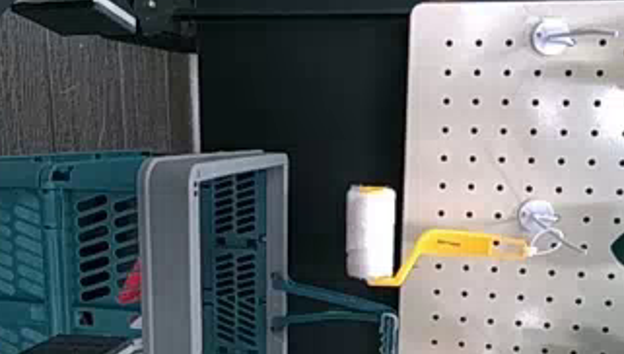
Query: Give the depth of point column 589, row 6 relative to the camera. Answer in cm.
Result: The distance between the lens and point column 589, row 6 is 39.0 centimeters.
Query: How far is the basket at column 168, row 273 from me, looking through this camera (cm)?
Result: In this image, the depth of the basket at column 168, row 273 is roughly 23.0 centimeters.
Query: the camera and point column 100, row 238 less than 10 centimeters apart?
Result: No.
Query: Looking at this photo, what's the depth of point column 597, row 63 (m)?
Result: The range from the camera to point column 597, row 63 is 0.393 meters.
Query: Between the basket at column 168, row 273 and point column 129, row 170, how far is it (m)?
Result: The actual distance between point column 129, row 170 and the basket at column 168, row 273 is close to 0.060 meters.
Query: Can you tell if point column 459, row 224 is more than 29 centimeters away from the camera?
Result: Yes.
